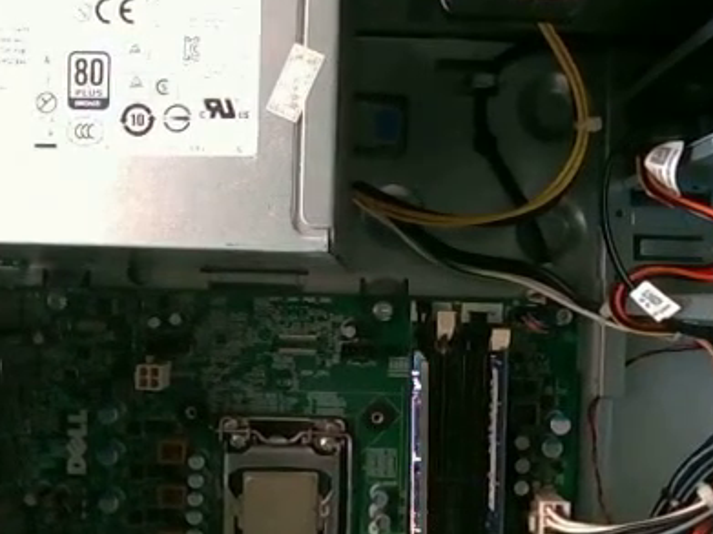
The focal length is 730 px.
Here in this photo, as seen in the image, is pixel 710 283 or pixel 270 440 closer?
pixel 710 283

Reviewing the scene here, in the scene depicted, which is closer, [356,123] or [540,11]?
[540,11]

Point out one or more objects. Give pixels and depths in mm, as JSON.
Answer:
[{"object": "ram", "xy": [489, 460], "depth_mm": 271}, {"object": "socket", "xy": [279, 514], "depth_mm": 281}]

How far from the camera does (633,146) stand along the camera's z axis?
0.28 m

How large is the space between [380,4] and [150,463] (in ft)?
0.65

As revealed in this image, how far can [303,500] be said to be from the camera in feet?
0.92

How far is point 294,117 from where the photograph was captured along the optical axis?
0.495 ft

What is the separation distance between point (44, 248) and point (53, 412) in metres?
0.15

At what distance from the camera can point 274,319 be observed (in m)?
0.29

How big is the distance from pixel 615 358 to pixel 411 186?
110 millimetres

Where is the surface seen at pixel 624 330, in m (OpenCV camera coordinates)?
(0.110, 0.026, 0.292)

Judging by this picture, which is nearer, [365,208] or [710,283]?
[710,283]

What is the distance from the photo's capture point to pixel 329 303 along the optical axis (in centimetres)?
29.2

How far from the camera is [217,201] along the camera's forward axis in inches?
5.94

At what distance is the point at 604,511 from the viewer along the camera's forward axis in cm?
29.2

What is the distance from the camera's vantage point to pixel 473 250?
294 mm

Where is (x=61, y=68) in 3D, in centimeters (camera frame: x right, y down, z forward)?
(-6.1, -4.1, 15.2)

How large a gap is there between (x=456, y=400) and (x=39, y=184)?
0.586 feet
